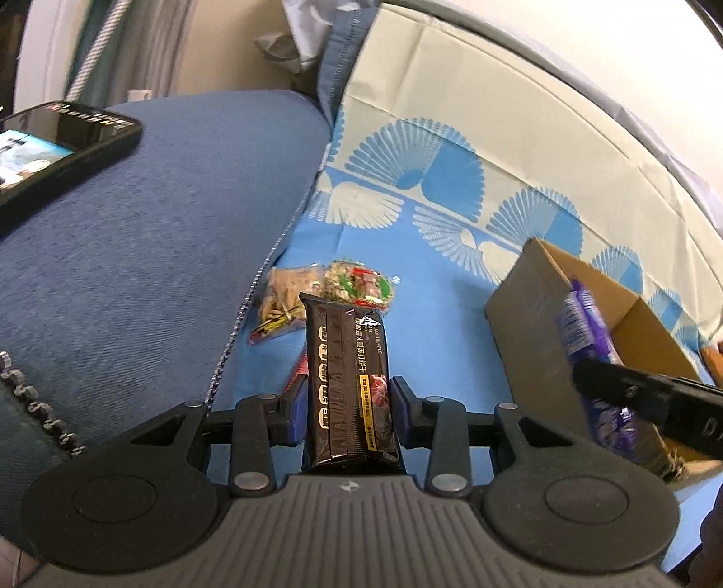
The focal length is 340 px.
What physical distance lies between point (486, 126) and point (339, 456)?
0.640 metres

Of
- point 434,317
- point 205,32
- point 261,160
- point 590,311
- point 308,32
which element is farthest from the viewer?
point 205,32

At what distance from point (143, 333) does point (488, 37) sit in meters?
0.755

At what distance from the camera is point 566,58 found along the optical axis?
0.535 meters

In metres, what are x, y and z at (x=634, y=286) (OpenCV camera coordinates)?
(0.775, -0.042, 0.682)

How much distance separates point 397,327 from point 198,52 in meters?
0.851

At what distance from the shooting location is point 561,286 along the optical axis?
30.4cm

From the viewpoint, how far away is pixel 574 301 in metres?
0.157

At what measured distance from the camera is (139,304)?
0.104 m

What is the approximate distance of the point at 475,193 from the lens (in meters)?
0.602

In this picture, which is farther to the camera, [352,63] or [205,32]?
[205,32]

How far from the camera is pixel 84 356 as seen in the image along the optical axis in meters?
0.075

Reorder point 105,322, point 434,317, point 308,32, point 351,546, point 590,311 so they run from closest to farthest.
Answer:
point 351,546 → point 105,322 → point 590,311 → point 434,317 → point 308,32

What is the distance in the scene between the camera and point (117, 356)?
3.51 inches

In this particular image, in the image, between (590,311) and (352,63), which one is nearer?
(590,311)

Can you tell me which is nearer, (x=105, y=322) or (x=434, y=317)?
(x=105, y=322)

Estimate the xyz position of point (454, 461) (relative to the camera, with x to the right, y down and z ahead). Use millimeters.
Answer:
(22, 35, 66)

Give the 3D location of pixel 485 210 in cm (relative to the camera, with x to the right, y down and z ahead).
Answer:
(26.4, -18.2, 61.5)

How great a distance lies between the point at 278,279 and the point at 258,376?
85mm

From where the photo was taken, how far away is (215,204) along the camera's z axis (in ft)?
0.542

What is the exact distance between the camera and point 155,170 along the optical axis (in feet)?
0.434

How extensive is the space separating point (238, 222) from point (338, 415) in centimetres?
12.7

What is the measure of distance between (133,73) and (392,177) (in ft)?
1.858
